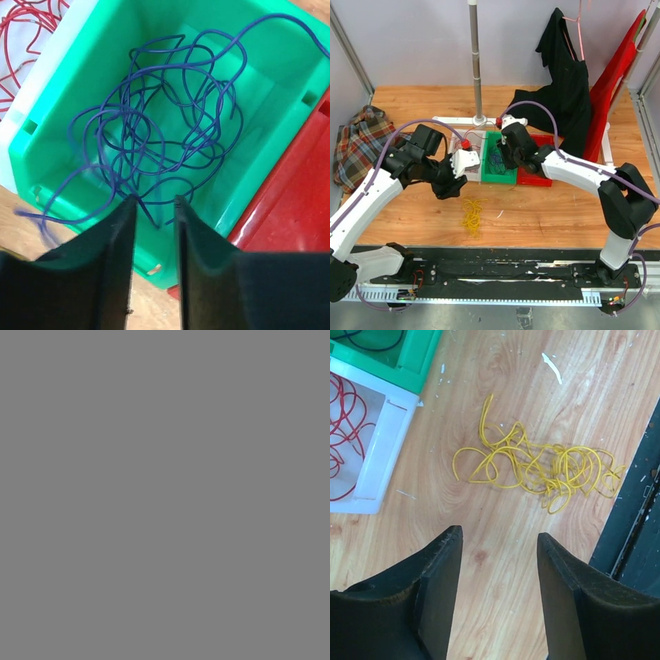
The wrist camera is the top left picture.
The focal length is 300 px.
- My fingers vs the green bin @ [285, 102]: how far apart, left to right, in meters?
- Something like 0.070 meters right.
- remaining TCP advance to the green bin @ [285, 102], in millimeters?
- 48 millimeters in the pointing direction.
